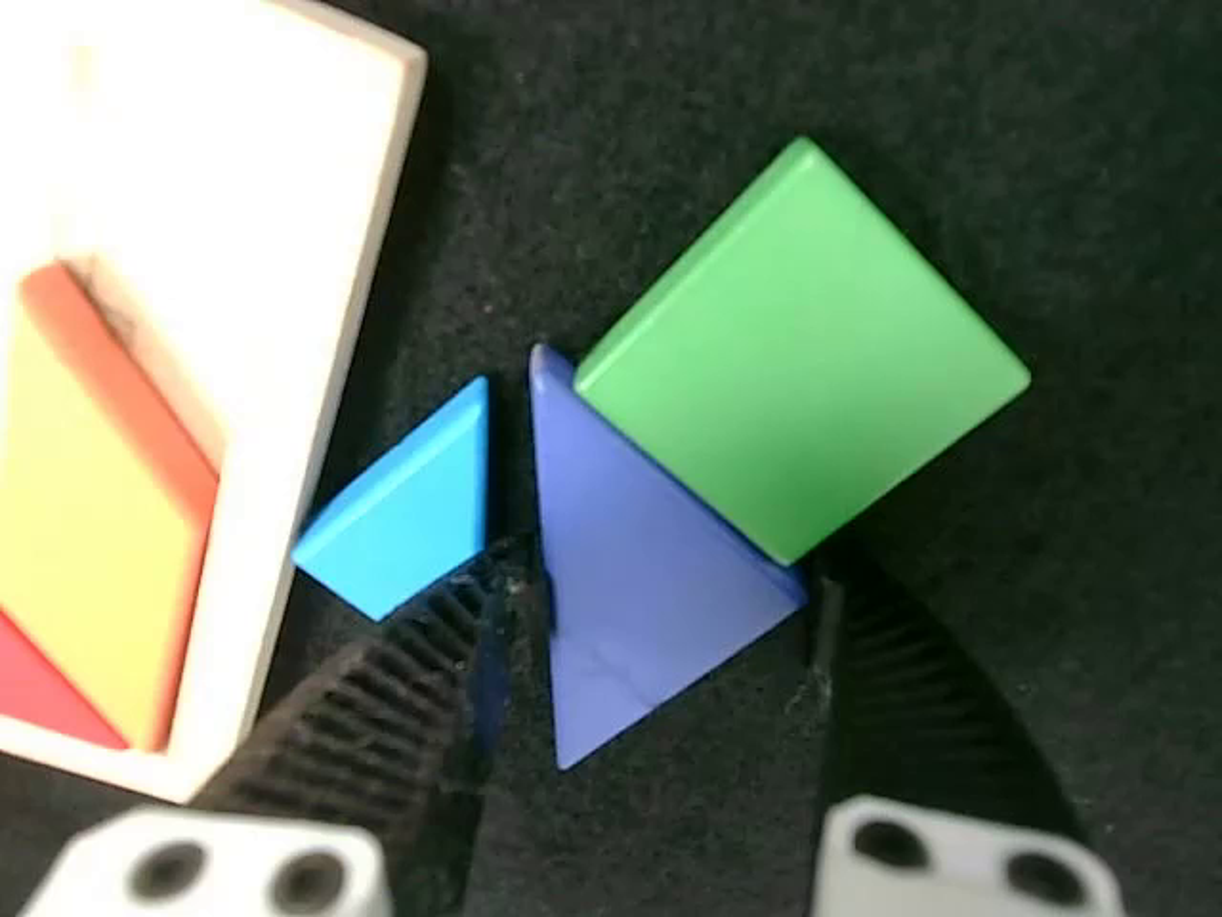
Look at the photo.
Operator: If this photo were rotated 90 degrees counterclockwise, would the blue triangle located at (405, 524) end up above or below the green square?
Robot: below
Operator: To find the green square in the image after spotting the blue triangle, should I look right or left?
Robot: right
